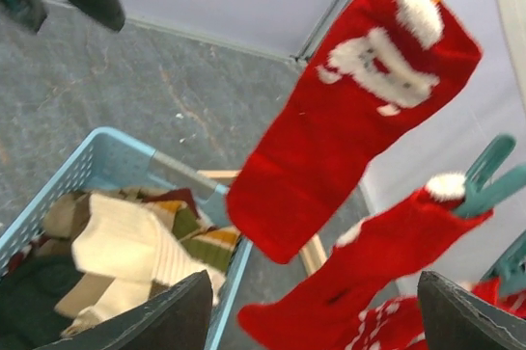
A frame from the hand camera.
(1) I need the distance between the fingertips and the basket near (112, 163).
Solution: 43.1 centimeters
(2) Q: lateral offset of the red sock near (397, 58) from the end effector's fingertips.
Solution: 4.4 centimeters right
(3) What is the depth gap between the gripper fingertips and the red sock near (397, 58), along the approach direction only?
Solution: 13.8 centimeters
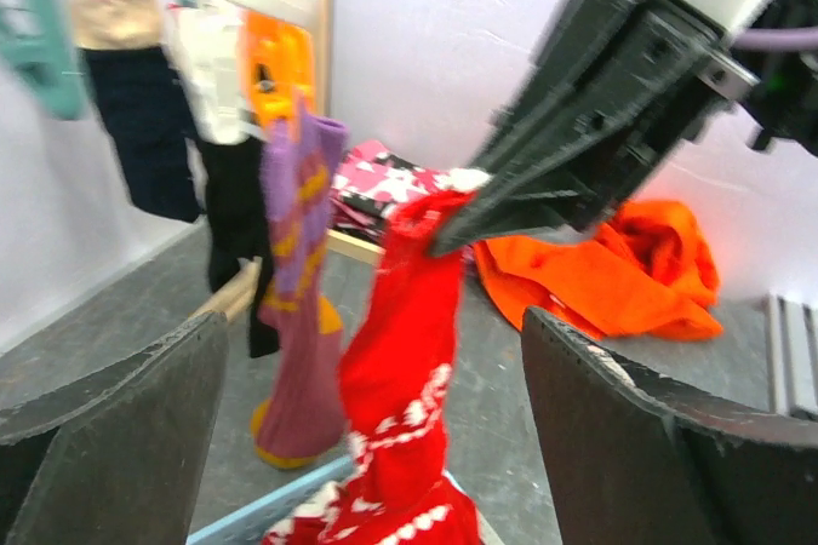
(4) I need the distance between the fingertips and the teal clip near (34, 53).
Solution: 13.9 centimeters
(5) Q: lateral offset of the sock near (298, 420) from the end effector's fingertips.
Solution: 6.3 centimeters left
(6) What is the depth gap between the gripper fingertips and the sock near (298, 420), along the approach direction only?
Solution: 8.5 centimeters
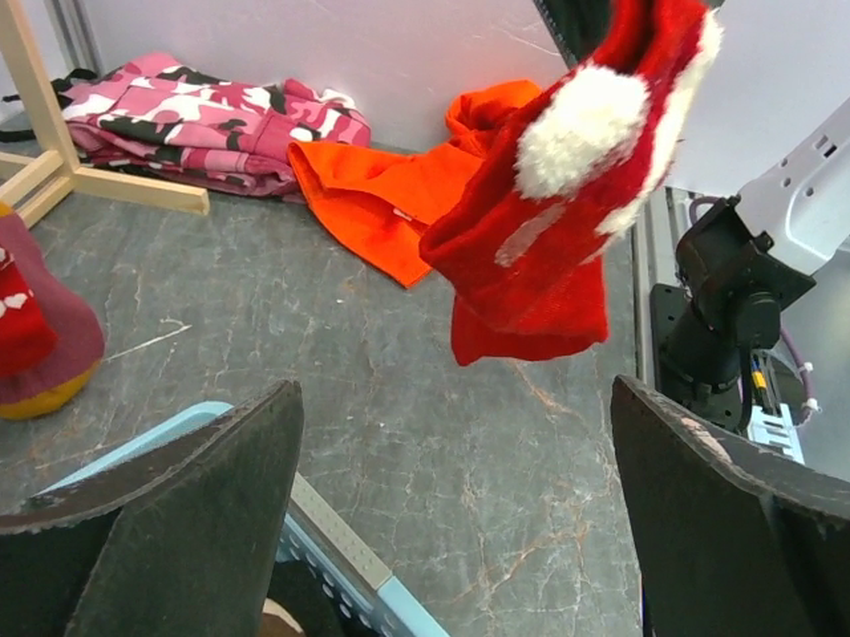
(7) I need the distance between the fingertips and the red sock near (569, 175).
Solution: 6.7 centimeters
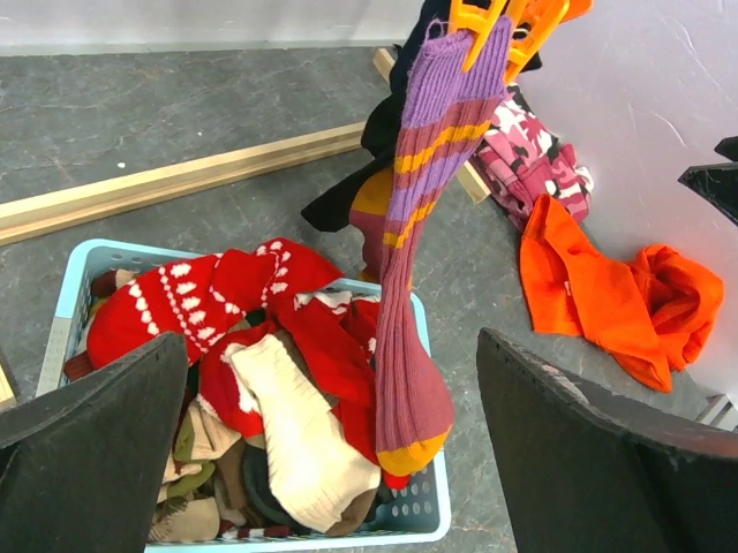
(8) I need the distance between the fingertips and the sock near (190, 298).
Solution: 24.8 centimeters
